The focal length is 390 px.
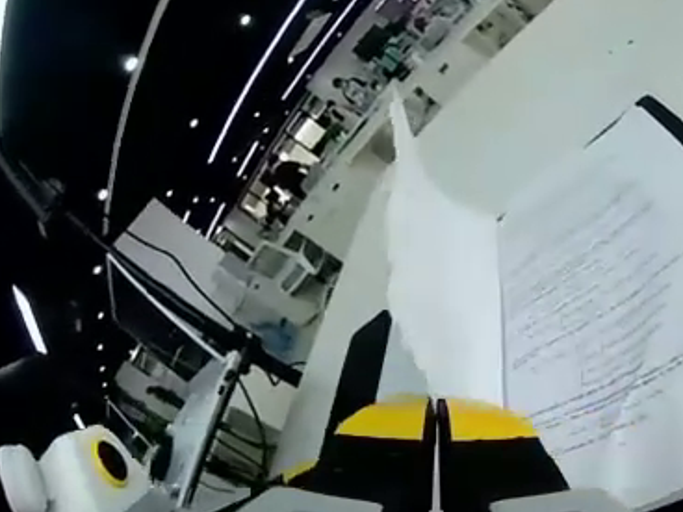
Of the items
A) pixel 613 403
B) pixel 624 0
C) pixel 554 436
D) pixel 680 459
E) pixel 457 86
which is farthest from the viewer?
pixel 457 86

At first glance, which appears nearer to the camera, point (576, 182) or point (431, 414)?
point (431, 414)

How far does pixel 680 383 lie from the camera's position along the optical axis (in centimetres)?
11.8

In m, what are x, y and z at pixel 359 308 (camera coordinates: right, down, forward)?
(0.027, 0.085, 0.626)

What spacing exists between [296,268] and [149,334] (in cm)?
267.3

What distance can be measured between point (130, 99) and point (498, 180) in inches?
131.61

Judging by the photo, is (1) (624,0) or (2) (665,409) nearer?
(2) (665,409)

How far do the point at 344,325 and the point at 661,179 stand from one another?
52.7cm

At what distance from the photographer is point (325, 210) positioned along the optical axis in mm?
2873

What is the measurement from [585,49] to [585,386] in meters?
0.490

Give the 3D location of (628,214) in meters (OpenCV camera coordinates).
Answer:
(0.183, -0.025, 0.202)

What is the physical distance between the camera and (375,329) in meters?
0.517

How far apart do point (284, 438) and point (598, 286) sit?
0.536m

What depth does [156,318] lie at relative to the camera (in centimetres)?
57.8

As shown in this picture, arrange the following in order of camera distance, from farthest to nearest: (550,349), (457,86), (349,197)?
(349,197)
(457,86)
(550,349)

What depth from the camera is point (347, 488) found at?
0.066 metres

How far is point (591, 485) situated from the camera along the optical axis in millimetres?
132

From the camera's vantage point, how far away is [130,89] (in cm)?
273.6

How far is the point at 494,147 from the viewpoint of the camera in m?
0.519

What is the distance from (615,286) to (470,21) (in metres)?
2.596

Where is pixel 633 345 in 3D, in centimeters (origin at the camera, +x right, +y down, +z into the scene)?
(14.4, 4.9, 15.4)

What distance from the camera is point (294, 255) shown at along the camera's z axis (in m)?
3.280

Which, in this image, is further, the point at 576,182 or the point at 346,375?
the point at 346,375
